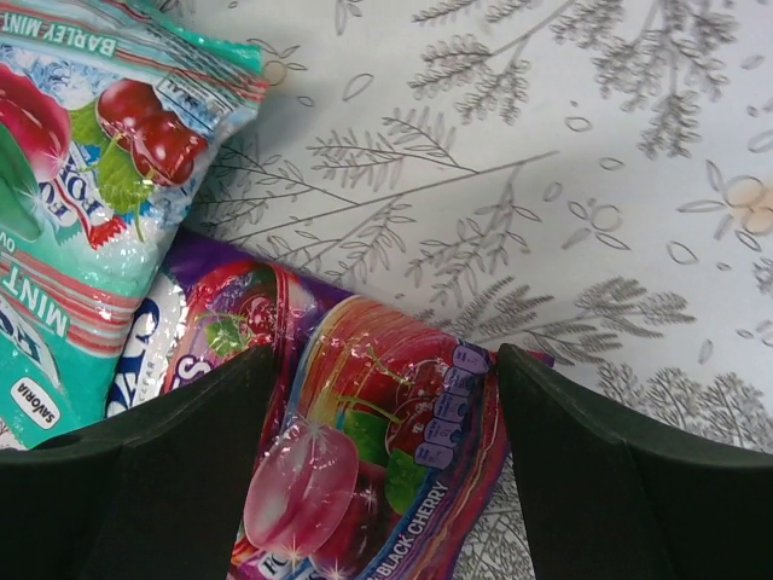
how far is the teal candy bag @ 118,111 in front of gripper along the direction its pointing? Approx. 44mm
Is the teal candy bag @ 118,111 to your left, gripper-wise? Yes
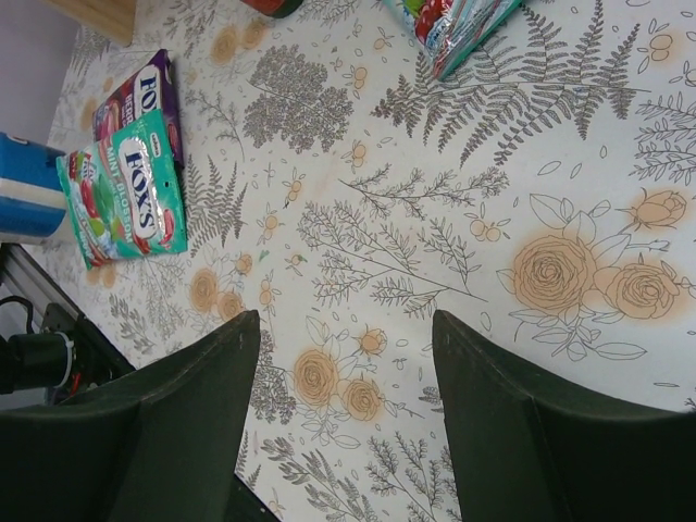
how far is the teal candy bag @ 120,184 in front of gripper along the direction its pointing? Approx. 255mm
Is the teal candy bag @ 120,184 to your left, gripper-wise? Yes
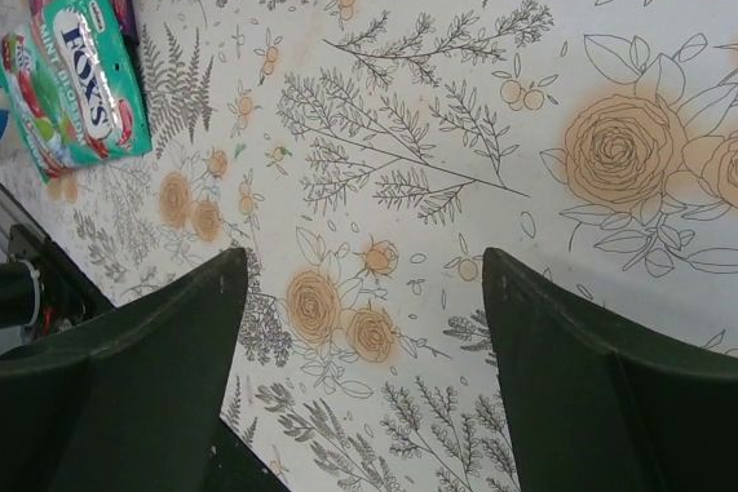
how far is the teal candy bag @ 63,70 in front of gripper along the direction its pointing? Approx. 247mm
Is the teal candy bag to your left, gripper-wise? Yes
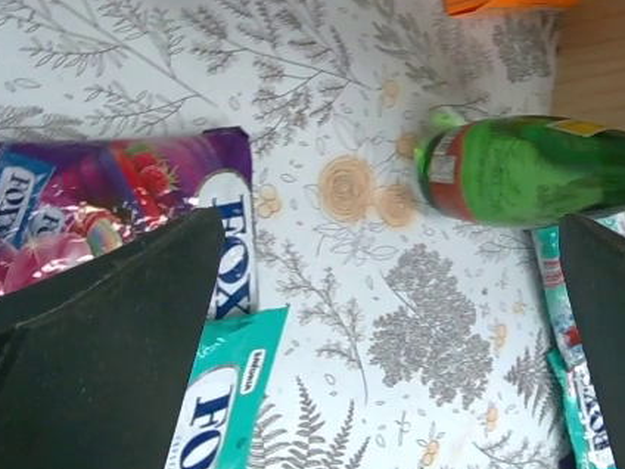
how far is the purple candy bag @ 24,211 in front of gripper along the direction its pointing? Approx. 36mm
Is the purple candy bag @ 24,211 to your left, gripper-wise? Yes
